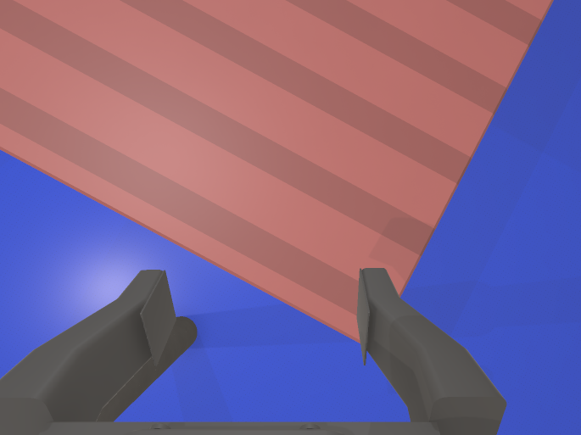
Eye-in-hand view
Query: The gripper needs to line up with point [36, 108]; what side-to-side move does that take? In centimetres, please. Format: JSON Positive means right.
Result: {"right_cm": -14.8}
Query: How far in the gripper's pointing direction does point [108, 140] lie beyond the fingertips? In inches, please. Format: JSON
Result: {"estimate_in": 4.7}
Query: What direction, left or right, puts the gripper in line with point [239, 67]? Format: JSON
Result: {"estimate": "left"}
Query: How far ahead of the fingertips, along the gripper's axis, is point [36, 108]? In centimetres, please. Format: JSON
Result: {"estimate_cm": 12.8}
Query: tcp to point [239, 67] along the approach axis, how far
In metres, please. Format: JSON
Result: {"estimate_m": 0.148}
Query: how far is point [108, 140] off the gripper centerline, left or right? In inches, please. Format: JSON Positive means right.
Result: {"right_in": -4.1}
